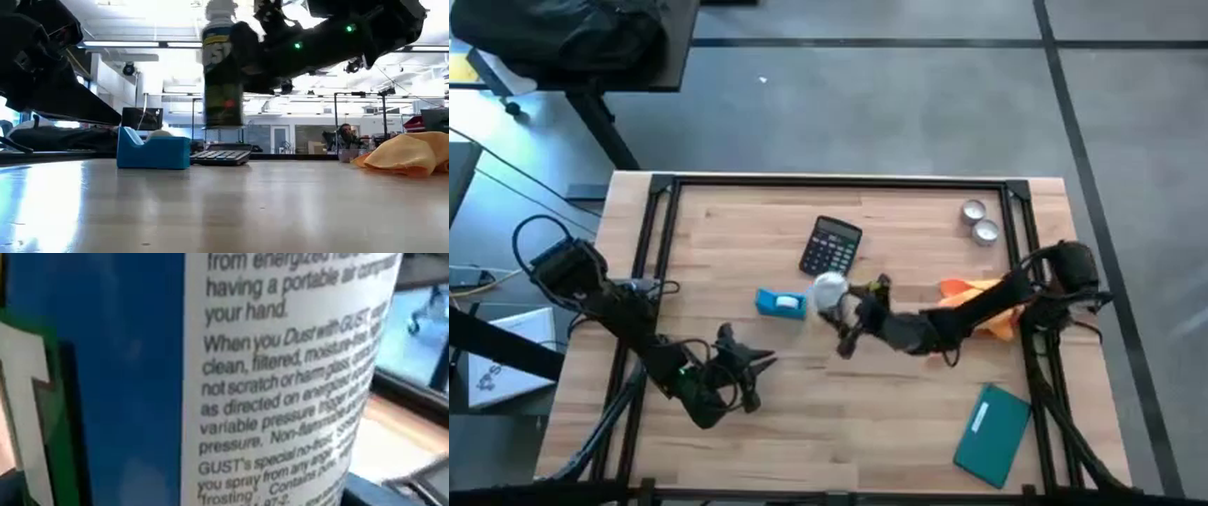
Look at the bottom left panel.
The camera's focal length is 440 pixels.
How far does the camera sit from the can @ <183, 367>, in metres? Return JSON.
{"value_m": 0.050}
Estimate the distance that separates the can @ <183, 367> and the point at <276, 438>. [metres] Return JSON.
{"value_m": 0.017}
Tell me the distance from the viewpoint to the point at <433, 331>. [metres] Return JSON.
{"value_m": 3.278}
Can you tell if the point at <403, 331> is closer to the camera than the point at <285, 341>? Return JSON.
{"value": false}
